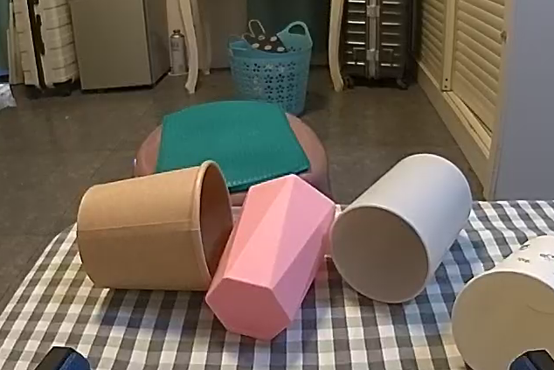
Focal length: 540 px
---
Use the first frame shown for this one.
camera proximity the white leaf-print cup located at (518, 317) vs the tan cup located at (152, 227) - the white leaf-print cup
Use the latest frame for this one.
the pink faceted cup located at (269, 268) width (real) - 5.7 cm
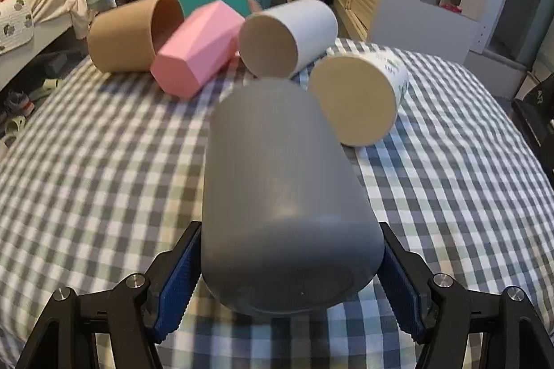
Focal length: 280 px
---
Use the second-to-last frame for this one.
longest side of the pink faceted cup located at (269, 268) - 10.7 cm
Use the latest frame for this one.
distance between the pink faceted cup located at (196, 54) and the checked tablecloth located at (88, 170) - 12.8 cm
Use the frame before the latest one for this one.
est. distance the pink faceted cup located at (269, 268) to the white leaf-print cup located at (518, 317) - 13.9 cm
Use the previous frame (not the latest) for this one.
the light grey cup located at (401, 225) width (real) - 6.6 cm
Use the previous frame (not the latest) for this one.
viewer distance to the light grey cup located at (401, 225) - 31.3 cm
